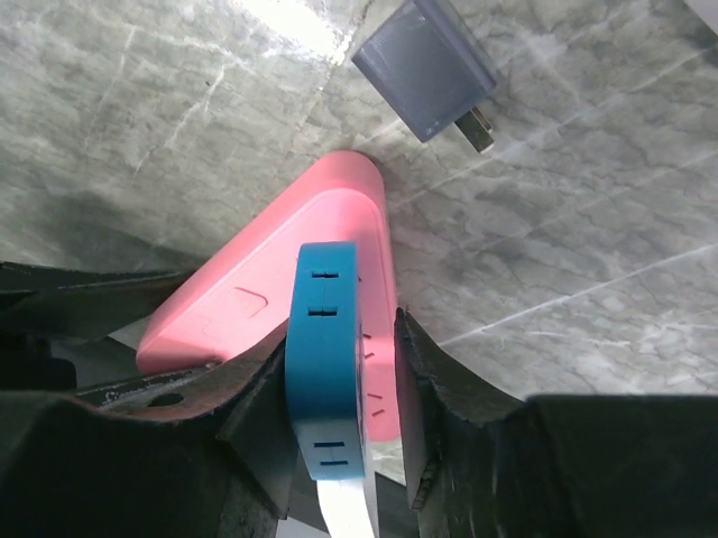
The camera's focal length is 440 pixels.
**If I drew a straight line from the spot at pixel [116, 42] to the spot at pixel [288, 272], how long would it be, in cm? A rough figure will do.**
11 cm

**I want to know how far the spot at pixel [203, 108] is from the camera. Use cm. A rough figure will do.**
Maybe 17 cm.

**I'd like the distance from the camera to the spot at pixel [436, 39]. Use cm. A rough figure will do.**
Close to 12 cm.

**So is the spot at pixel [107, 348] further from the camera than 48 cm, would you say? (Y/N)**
N.

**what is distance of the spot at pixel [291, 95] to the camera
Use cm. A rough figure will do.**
16 cm, roughly.

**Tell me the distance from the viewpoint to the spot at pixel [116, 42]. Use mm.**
Maybe 160 mm.

